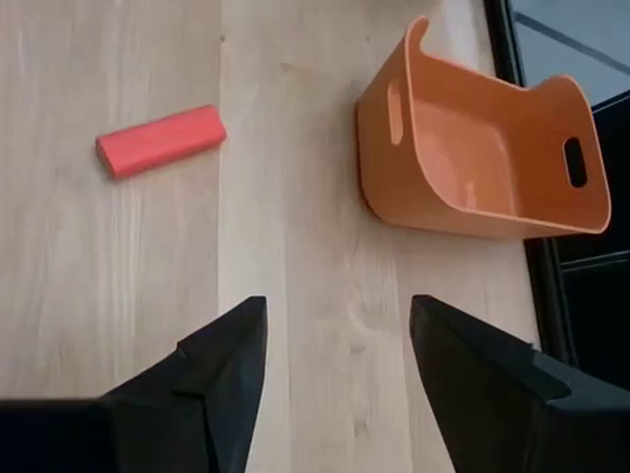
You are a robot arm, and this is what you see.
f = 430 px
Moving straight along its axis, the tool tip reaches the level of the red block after 16.2 cm.
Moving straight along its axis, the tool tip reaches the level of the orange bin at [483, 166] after 30.3 cm.
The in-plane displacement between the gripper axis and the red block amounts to 9.6 cm left and 2.0 cm up.
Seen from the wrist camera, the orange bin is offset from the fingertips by 16.2 cm right.
